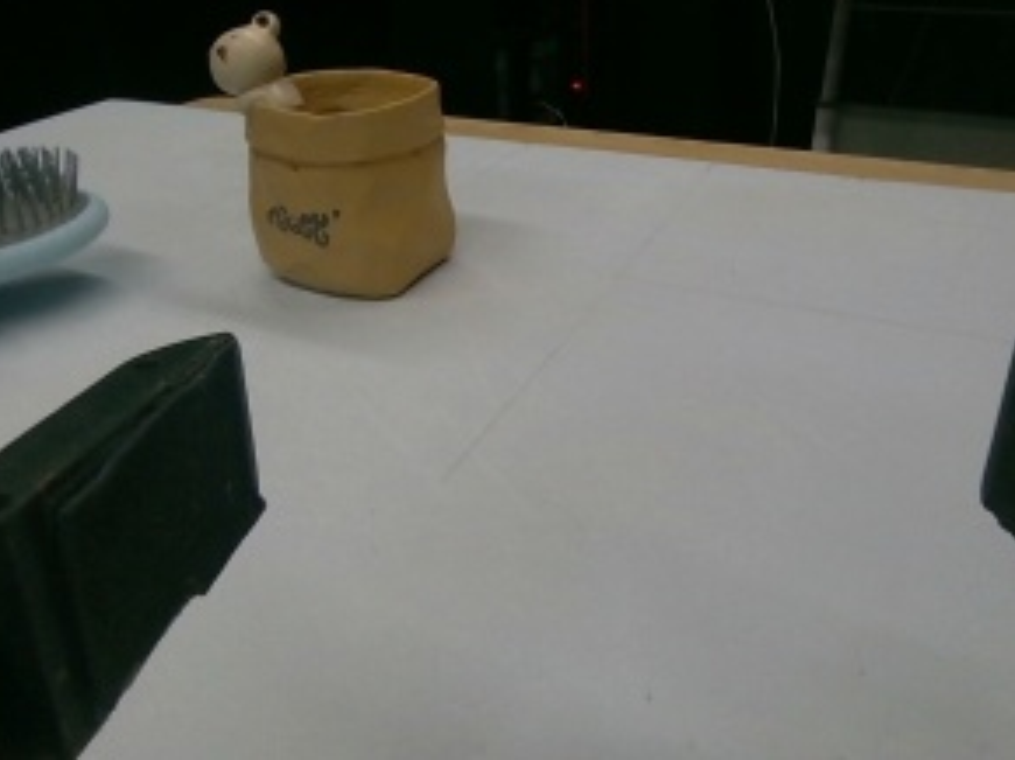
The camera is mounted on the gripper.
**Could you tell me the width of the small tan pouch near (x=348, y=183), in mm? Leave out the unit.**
78

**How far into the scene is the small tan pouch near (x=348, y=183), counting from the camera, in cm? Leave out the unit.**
28.4

